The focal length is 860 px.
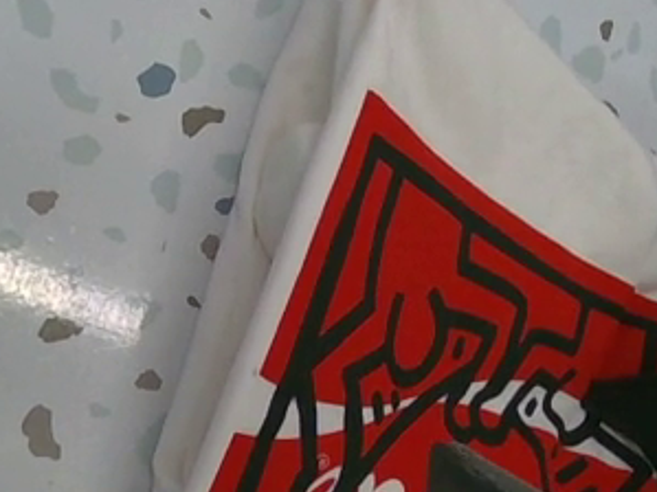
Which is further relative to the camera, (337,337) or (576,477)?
(576,477)

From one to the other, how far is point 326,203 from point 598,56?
22.9 centimetres

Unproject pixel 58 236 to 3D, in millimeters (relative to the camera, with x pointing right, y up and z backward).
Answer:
(-93, 3, -288)

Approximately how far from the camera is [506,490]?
0.12 metres

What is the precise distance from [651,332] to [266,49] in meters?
0.21

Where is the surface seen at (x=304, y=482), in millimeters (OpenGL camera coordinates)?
(-8, -81, -290)

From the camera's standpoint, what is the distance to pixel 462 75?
0.32 metres

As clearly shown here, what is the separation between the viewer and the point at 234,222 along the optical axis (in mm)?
328

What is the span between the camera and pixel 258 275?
0.33m

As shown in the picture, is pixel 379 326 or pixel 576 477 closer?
pixel 379 326

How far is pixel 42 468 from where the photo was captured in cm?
27.6

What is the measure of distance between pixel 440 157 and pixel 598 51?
0.571 feet

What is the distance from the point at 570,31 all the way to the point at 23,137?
28.1 cm

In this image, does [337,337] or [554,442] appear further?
[554,442]

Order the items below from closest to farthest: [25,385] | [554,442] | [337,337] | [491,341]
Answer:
[25,385]
[337,337]
[491,341]
[554,442]

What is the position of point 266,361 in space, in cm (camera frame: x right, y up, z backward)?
(-2.0, -3.8, -27.9)

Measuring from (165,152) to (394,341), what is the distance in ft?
0.36

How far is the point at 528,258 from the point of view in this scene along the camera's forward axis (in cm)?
36.6

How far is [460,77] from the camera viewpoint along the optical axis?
1.061ft

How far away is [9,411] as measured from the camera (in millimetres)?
272

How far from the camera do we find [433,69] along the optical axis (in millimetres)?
314

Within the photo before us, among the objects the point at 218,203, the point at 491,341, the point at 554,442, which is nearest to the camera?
the point at 218,203

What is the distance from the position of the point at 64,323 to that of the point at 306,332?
83 mm
